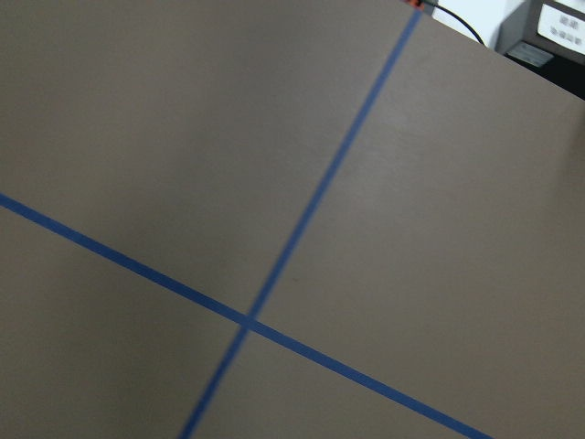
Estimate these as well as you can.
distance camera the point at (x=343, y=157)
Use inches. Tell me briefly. 17.5 inches.
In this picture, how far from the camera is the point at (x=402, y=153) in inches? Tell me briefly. Somewhere near 17.9 inches.
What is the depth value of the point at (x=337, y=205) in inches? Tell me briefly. Its depth is about 17.1 inches.
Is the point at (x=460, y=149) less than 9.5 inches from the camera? no
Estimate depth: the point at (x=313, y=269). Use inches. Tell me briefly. 16.5 inches or so.
